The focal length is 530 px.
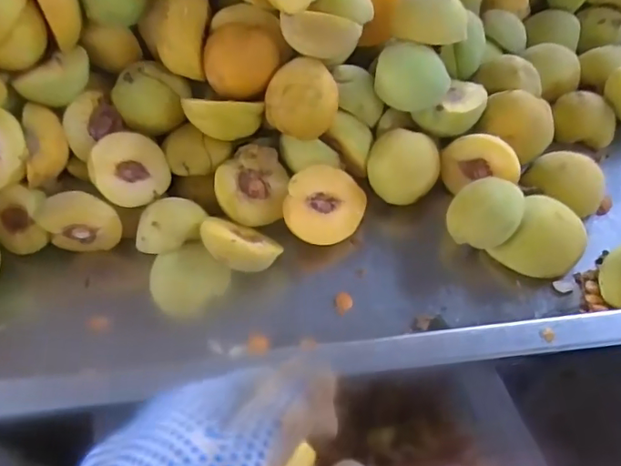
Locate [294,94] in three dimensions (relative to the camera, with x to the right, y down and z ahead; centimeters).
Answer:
(-1.2, -10.2, 39.0)

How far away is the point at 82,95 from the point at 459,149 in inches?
11.88

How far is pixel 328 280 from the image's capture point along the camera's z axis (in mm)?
407

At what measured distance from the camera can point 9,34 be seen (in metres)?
0.384

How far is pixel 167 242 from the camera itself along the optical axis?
400 millimetres

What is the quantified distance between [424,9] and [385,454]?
1.339 ft

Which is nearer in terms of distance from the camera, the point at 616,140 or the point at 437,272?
the point at 437,272

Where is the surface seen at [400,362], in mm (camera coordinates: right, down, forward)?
(54, 79, 323)

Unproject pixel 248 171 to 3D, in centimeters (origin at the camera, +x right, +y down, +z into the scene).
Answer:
(-4.9, -4.9, 42.3)

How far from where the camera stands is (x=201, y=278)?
0.402 metres

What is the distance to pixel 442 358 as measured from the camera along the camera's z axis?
321mm

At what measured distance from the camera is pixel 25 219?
42.5cm

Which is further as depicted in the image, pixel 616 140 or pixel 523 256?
pixel 616 140

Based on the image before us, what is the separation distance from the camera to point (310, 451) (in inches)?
9.99

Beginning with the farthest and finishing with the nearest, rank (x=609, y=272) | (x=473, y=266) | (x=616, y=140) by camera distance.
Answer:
1. (x=616, y=140)
2. (x=473, y=266)
3. (x=609, y=272)

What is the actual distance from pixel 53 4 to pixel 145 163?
0.132 m

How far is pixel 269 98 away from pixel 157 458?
0.281 m

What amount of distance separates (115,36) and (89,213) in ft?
0.470

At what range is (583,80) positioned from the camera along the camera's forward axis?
0.500 metres

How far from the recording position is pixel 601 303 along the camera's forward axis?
37.2cm

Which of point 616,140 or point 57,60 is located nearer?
point 57,60

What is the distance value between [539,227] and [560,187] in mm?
64

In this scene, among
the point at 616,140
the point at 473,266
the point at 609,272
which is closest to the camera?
the point at 609,272
